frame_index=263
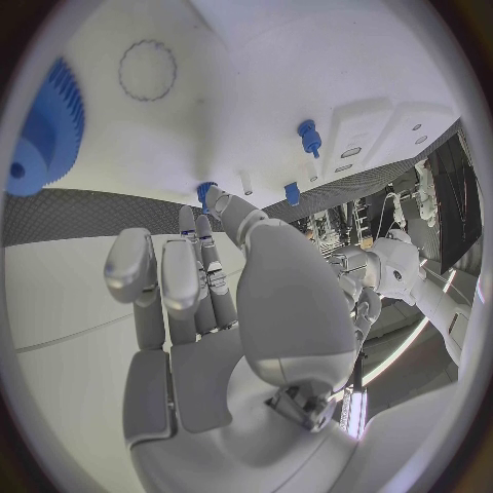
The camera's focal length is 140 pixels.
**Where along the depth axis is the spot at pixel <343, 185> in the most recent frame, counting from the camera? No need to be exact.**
0.25 m.

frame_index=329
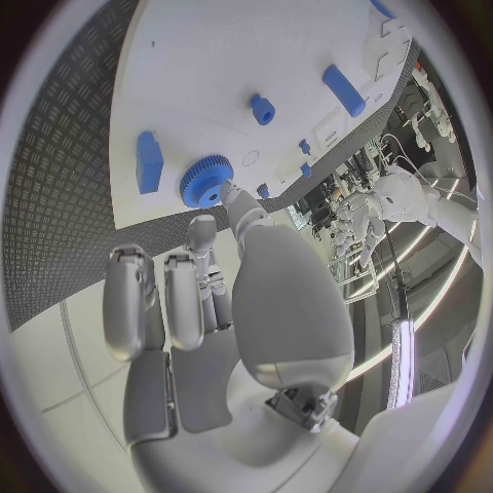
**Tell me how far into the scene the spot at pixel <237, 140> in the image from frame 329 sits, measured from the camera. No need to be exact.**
0.12 m.

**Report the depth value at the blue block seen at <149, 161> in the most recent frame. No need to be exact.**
0.06 m.

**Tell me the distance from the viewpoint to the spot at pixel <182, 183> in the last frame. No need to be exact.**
0.12 m.

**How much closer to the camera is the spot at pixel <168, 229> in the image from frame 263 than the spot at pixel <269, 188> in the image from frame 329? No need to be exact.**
0.05 m.

